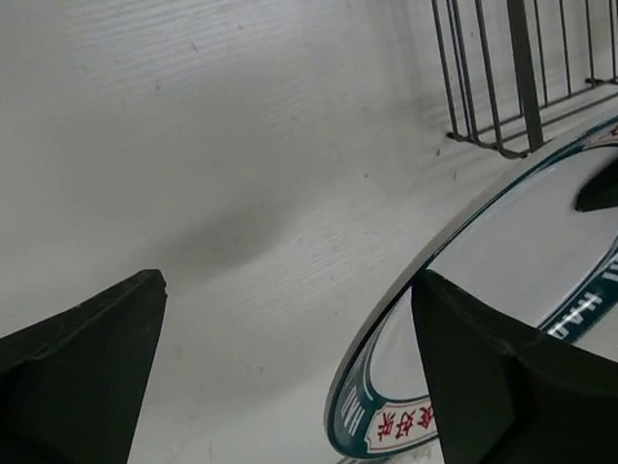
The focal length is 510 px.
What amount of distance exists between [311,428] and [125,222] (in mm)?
219

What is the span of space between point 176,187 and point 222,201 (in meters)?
0.032

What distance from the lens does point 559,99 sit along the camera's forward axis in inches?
18.09

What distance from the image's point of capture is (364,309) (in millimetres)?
403

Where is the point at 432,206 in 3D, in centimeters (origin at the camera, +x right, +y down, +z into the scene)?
(10.2, -2.1, 41.7)

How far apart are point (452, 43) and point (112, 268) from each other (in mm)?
303

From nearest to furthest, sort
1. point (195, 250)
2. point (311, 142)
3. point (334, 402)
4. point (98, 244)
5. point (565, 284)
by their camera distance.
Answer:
point (334, 402) < point (565, 284) < point (98, 244) < point (195, 250) < point (311, 142)

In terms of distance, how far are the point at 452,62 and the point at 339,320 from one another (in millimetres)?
223

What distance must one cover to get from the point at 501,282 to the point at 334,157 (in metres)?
0.192

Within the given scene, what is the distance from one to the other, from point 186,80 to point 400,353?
21.6 cm

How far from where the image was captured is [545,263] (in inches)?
8.22

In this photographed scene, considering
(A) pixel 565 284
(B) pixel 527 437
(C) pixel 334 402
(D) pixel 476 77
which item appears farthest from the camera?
(D) pixel 476 77

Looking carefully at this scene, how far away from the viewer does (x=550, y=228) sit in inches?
7.54

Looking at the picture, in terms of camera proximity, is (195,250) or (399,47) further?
(399,47)

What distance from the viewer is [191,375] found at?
13.62 inches

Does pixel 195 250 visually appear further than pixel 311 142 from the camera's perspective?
No

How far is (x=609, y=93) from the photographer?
1.618ft

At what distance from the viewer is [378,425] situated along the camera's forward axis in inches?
8.04

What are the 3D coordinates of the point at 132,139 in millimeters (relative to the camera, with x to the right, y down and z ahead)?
(-106, -55, 301)

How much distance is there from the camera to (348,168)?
374 mm

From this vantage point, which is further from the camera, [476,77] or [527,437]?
[476,77]

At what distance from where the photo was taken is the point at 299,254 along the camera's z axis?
0.368 m

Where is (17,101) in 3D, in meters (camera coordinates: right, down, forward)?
(-0.158, -0.071, 0.269)
